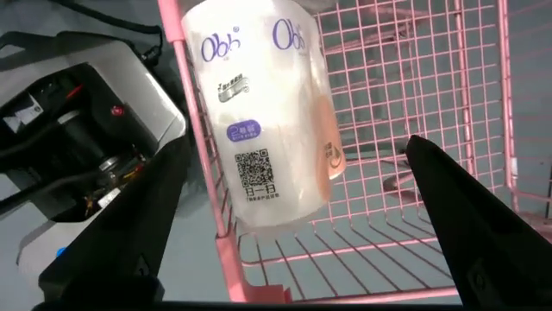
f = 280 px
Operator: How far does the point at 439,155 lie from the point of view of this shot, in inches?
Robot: 4.3 in
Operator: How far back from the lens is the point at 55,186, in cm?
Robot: 74.1 cm
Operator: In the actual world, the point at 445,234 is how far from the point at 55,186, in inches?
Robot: 35.1 in
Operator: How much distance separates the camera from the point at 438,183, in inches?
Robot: 4.1 in
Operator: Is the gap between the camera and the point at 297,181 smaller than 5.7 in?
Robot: no
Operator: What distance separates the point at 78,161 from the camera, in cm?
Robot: 75.6 cm
